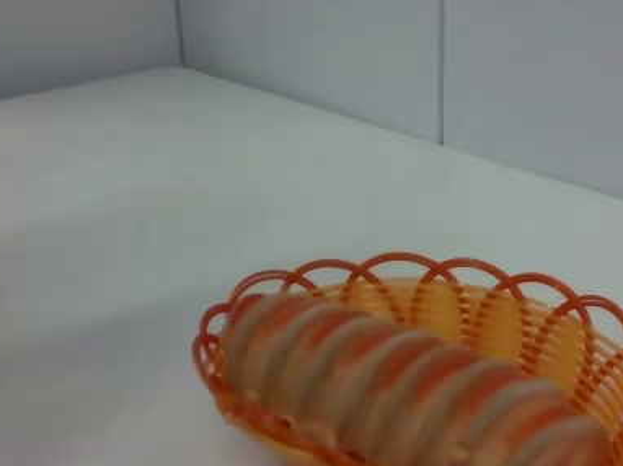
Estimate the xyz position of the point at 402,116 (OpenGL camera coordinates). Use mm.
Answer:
(73, 94, -789)

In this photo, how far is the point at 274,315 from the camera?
0.38m

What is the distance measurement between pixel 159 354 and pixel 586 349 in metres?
0.21

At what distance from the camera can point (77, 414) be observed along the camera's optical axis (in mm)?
441

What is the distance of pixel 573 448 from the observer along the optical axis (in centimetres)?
30.6

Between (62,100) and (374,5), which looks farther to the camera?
(62,100)

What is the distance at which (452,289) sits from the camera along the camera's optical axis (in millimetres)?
418

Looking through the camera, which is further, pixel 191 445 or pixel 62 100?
pixel 62 100

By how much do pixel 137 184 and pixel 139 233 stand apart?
0.317 ft

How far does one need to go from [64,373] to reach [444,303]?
7.33 inches

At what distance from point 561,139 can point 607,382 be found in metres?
0.32

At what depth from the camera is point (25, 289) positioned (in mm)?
567

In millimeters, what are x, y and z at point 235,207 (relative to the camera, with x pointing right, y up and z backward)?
(-51, 17, -664)

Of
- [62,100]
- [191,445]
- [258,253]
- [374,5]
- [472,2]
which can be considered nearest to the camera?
[191,445]

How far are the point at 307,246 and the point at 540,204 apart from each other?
15.7 centimetres

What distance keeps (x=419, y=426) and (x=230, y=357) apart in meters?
0.09

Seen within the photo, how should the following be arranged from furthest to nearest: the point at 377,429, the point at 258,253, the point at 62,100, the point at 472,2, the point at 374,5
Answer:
the point at 62,100, the point at 374,5, the point at 472,2, the point at 258,253, the point at 377,429

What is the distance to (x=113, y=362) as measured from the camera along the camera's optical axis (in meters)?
0.48

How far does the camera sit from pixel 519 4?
0.65 m

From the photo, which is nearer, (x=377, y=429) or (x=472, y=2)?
(x=377, y=429)

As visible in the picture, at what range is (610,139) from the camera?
2.043 ft

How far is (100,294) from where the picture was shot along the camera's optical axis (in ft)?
1.81

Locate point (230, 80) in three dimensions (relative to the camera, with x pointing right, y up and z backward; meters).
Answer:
(-0.083, 0.157, -1.009)
